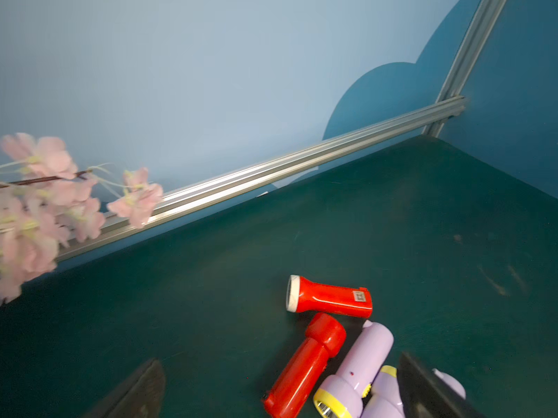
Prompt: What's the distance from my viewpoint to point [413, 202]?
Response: 48.8 centimeters.

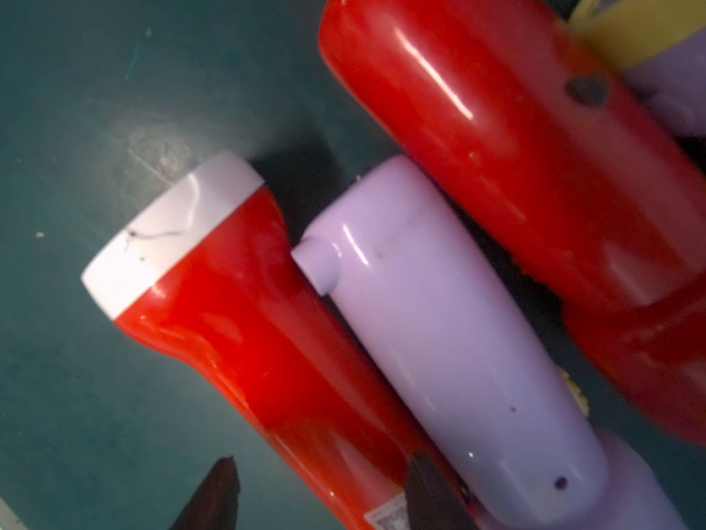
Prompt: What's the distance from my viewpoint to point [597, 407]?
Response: 13.0 centimeters.

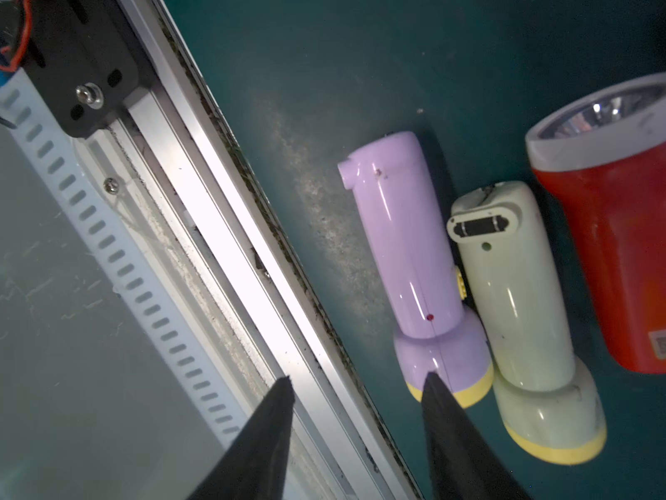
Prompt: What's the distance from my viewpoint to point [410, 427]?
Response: 19.8 centimeters.

